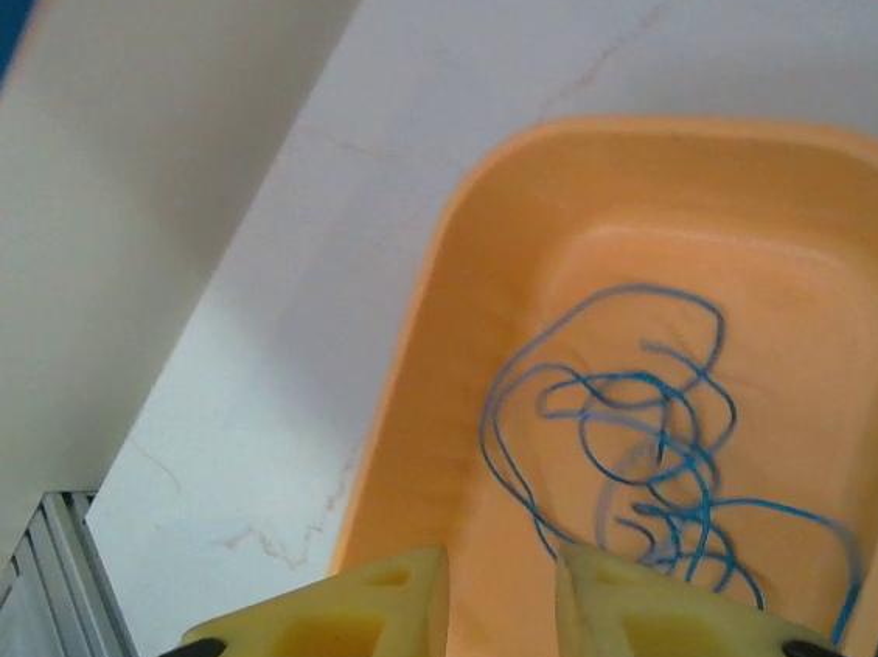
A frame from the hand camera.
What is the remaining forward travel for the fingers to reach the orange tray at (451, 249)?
15.0 centimeters or so.
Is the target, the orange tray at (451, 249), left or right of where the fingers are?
For the orange tray at (451, 249), it's left.
